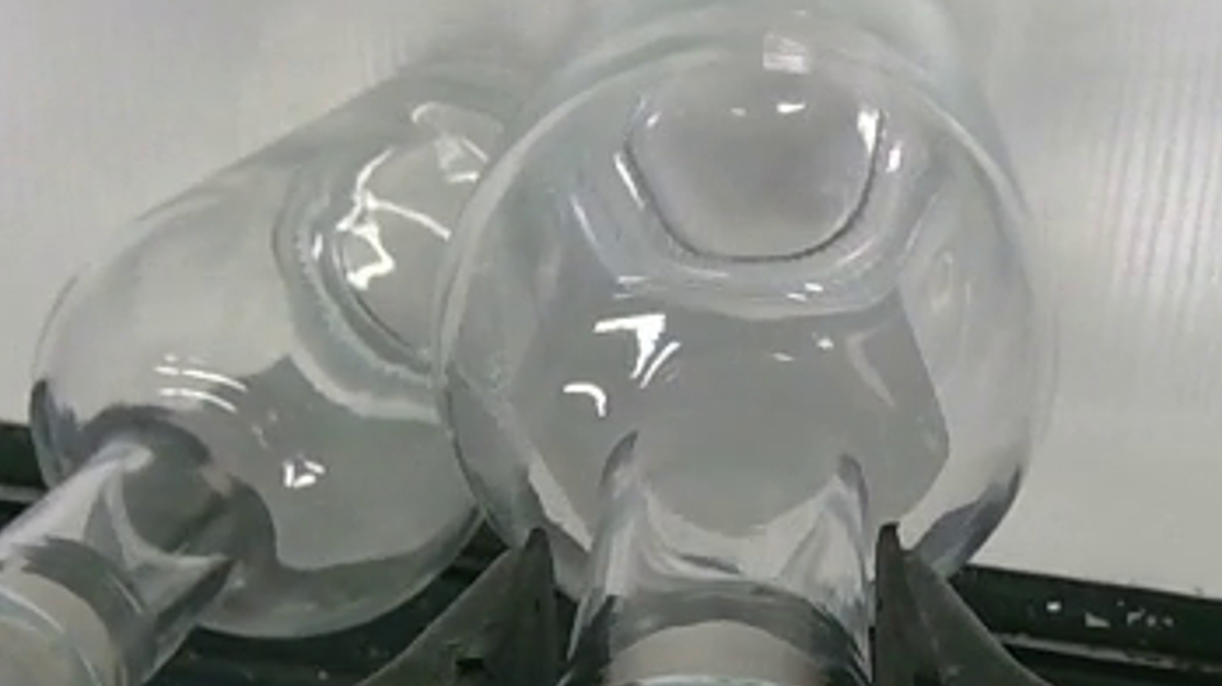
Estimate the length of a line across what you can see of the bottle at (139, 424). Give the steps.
Real span ≈ 7.4 cm
Endpoints: (61, 296), (268, 636)
Apparent span = √((268 - 61)² + (636 - 296)²) = 398 px
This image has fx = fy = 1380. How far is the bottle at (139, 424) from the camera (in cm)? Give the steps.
Distance from the camera = focal length · real span / apparent span = 1380 · 7.4 / 398 = 25.7 cm
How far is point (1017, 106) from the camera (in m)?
0.362
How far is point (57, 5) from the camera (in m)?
0.380
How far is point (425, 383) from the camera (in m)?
0.260
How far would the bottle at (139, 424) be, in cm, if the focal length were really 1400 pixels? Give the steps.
Distance from the camera = focal length · real span / apparent span = 1400 · 7.4 / 398 = 26.0 cm
